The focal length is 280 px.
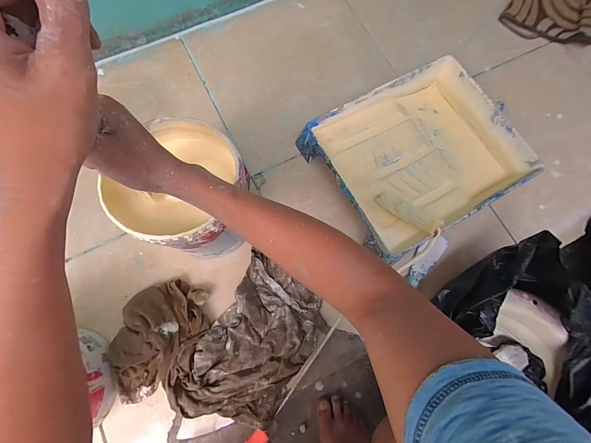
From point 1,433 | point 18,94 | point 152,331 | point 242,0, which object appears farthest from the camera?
point 242,0

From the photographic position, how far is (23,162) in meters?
0.14

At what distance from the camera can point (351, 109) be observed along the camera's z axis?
537 mm

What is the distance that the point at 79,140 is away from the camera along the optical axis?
0.15 m

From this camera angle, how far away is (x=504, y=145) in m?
0.53

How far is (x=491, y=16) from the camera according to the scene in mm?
668

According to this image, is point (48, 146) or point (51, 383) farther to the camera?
point (51, 383)

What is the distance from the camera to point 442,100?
591 millimetres

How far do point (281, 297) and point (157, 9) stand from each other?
66.9 centimetres

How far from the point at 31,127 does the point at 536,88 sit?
85.0 cm

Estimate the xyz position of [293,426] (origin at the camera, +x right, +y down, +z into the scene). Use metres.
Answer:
(-0.004, 0.372, 0.507)

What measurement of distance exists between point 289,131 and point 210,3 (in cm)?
35.9

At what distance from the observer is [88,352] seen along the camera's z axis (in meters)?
0.43

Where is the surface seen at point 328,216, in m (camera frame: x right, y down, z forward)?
(0.064, -0.009, 0.545)

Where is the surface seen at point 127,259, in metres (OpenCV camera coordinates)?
(-0.315, 0.071, 0.523)

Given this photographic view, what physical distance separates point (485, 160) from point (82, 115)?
647mm

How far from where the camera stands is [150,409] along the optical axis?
46.3cm

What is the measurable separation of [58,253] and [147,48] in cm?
67.2

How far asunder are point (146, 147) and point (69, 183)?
9.0 cm

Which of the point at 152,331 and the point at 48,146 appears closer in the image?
the point at 48,146

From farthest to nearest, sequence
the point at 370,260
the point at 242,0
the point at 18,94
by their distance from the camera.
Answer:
the point at 242,0
the point at 370,260
the point at 18,94

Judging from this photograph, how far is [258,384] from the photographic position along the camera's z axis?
17.69 inches

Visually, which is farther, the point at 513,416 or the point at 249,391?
the point at 249,391
